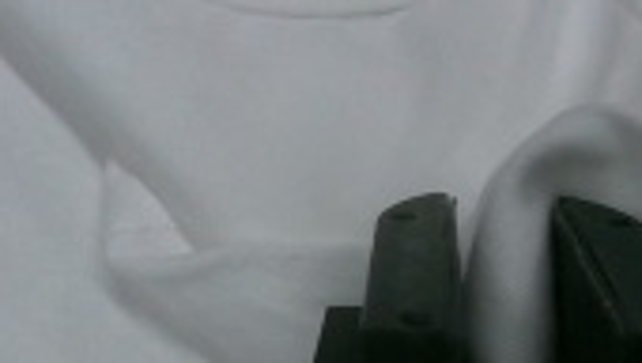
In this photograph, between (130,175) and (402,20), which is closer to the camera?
(130,175)

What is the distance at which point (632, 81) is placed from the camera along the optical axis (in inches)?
5.39

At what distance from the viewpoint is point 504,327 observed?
0.09 metres

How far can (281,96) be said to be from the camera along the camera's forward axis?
0.13 meters

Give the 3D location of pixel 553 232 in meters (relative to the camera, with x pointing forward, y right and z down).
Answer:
(0.095, 0.028, 0.006)

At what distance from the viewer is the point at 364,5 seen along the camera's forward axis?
152mm

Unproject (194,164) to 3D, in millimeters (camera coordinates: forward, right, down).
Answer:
(120, -17, -2)

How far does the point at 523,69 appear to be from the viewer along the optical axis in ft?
0.46

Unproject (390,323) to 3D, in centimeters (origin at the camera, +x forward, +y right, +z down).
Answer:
(7.5, 0.7, 1.3)

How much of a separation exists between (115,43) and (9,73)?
16mm

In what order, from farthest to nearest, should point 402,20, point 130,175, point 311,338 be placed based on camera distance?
1. point 402,20
2. point 130,175
3. point 311,338

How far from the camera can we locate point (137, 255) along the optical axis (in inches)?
4.09

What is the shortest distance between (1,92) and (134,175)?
0.94 inches

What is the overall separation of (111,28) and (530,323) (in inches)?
3.27

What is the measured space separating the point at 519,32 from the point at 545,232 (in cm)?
6.1

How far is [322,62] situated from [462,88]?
24 millimetres

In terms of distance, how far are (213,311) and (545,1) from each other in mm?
92

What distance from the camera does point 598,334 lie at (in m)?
0.08

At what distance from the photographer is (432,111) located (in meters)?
0.14

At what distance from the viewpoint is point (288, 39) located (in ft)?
0.47

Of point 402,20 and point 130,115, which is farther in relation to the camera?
point 402,20

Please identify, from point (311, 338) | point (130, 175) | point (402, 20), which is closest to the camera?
point (311, 338)
